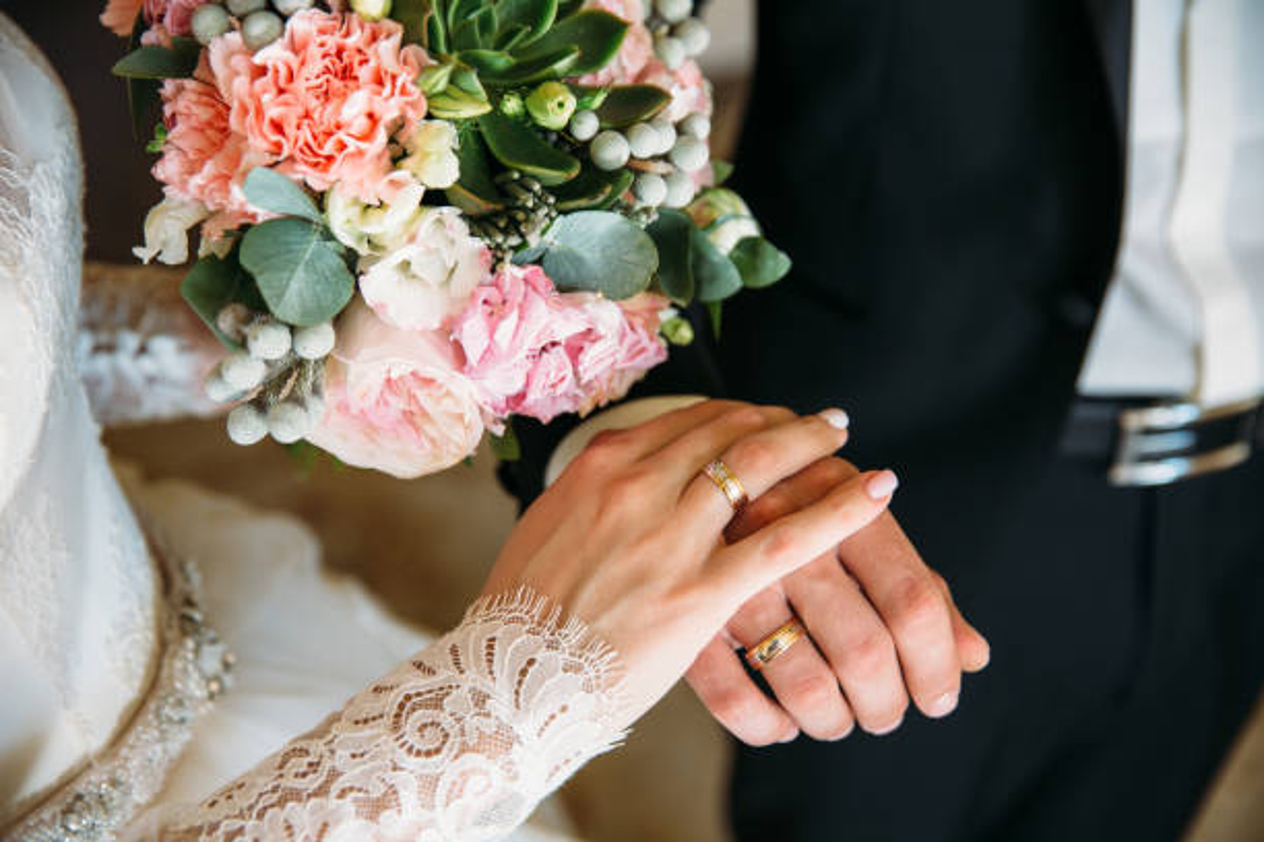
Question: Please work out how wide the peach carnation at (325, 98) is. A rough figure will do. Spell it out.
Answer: seven centimetres

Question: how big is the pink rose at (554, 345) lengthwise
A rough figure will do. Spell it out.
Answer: eight centimetres

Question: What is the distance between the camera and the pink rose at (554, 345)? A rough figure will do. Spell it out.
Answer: forty-nine centimetres

